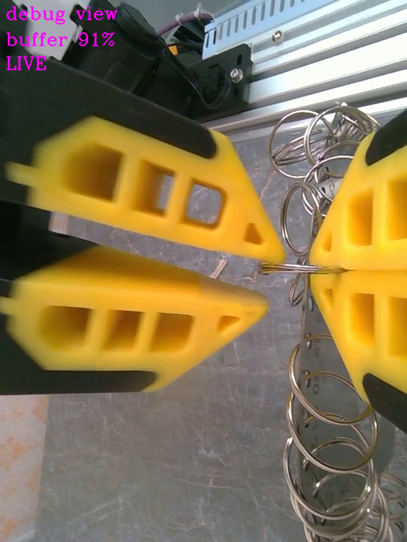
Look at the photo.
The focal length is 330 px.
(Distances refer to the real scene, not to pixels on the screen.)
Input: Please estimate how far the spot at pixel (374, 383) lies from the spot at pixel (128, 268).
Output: distance from the spot at pixel (374, 383) to the spot at pixel (128, 268) is roughly 6.6 cm
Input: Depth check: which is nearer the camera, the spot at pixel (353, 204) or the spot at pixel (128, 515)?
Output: Looking at the spot at pixel (353, 204) and the spot at pixel (128, 515), the camera sits closer to the spot at pixel (353, 204).
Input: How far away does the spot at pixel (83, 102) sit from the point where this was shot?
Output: The spot at pixel (83, 102) sits 6.1 cm from the camera.
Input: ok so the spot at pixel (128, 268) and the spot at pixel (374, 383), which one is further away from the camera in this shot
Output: Depth comparison of the spot at pixel (128, 268) and the spot at pixel (374, 383): the farther is the spot at pixel (128, 268).
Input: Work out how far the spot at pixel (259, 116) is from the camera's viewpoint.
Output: The photo places the spot at pixel (259, 116) at a depth of 33.9 cm.
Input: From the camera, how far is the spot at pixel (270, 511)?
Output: The estimated depth of the spot at pixel (270, 511) from the camera is 30.4 cm.
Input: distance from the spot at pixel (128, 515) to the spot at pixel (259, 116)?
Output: Measured point to point, the spot at pixel (128, 515) and the spot at pixel (259, 116) are 50.8 cm apart.
